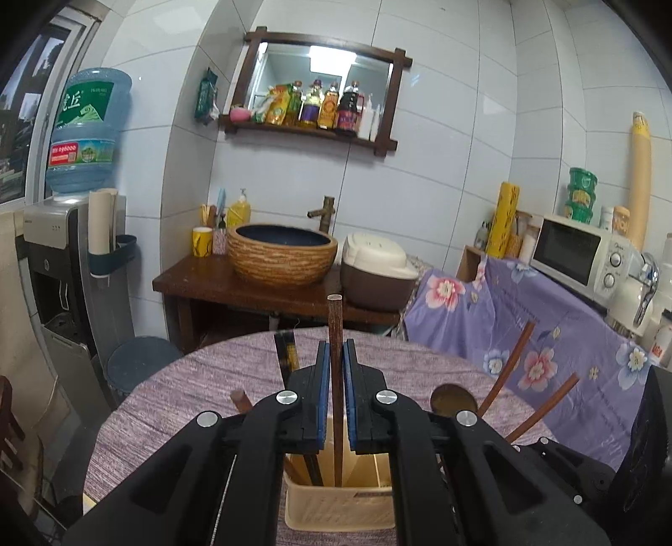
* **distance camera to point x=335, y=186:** 106.3 cm.
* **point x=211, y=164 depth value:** 94.9 cm.
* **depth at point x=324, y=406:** 7.9 cm.
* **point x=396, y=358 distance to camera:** 53.7 cm.
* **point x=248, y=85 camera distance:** 83.8 cm.
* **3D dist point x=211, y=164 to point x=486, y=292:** 131.3 cm.
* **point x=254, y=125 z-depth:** 85.9 cm.
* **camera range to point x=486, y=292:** 96.8 cm.
